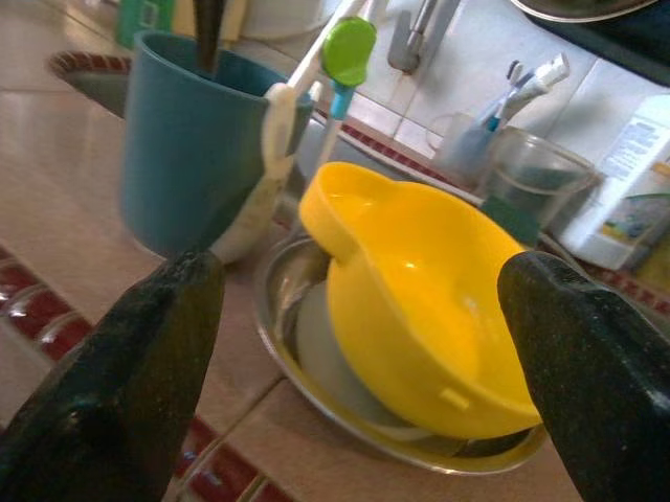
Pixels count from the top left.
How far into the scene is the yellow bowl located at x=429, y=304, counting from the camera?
20.9 centimetres.
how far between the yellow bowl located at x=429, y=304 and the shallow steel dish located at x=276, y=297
7.6 centimetres.
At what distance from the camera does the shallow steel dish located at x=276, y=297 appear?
19.0 centimetres.
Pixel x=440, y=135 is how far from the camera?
63.2 centimetres.
